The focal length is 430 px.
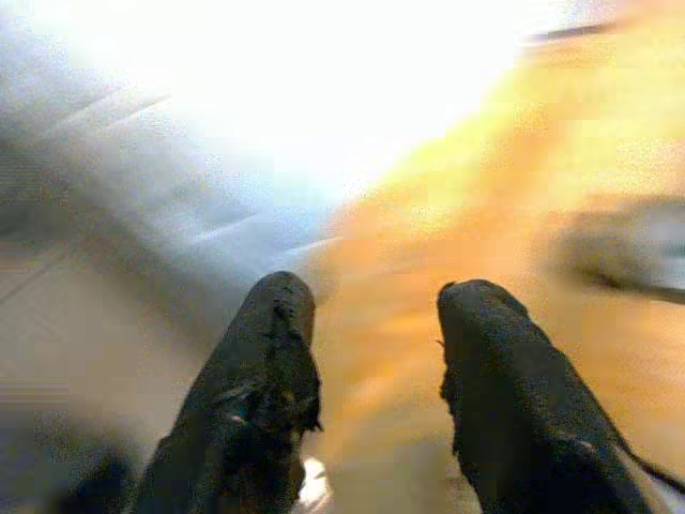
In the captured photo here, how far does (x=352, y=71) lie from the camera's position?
1.008ft

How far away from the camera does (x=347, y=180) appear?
268mm

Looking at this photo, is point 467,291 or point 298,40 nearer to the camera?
point 467,291

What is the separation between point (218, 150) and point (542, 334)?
0.902ft

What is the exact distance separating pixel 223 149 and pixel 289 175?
0.059 metres

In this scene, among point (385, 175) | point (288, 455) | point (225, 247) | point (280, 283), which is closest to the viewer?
point (288, 455)

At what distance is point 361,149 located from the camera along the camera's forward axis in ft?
0.894

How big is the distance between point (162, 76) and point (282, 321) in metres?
0.333

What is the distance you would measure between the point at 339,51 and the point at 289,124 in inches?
3.00

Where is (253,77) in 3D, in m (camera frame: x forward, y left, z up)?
(0.320, 0.066, 0.130)

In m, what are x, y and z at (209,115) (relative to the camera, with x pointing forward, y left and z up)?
(0.317, 0.097, 0.101)

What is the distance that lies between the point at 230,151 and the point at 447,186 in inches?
6.19

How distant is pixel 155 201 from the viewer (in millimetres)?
348

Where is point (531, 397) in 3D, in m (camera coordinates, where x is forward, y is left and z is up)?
(0.061, -0.027, -0.020)

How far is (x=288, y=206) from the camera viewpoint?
0.283 m

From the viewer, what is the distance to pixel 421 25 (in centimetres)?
33.0

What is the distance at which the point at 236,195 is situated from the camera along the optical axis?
302 millimetres

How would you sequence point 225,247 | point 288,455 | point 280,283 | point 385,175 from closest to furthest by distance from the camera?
point 288,455
point 280,283
point 385,175
point 225,247

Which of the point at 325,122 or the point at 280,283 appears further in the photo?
the point at 325,122

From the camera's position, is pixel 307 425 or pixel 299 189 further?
pixel 299 189

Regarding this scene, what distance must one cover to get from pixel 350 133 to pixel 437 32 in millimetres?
118

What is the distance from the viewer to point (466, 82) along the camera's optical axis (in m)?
0.288

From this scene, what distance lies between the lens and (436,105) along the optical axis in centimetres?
27.9
